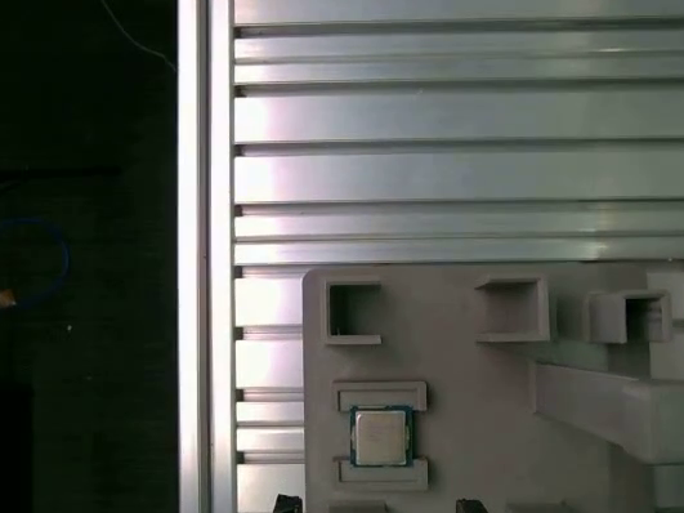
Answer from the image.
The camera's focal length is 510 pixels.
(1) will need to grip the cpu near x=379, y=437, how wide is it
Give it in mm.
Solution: The true width of the cpu near x=379, y=437 is 37 mm.
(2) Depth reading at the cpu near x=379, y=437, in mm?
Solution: The camera sees the cpu near x=379, y=437 at a depth of 307 mm.
